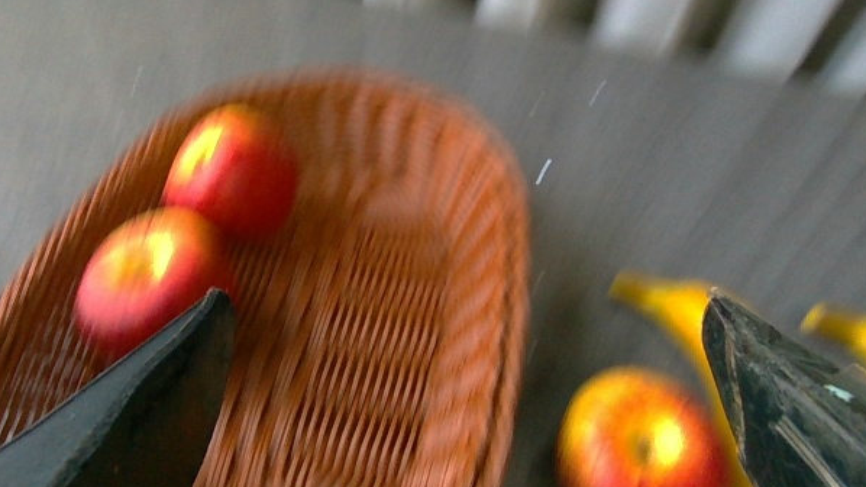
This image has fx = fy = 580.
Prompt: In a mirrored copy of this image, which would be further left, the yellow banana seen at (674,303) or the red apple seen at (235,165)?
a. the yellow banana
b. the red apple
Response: a

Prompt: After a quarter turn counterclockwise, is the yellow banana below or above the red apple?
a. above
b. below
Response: a

